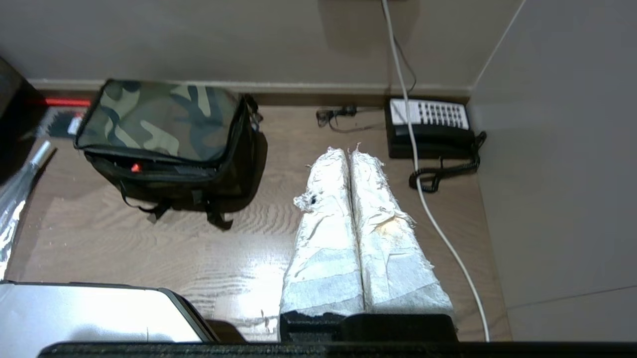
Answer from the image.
distance from camera to the spot at pixel <310, 68>	788 mm
depth of the spot at pixel <565, 202>	508 mm
nearer of the spot at pixel <35, 316> and the spot at pixel <283, 202>	the spot at pixel <35, 316>
lens-to-spot at pixel <113, 193> distance	781 mm
estimated depth of the spot at pixel <127, 271>	696 mm
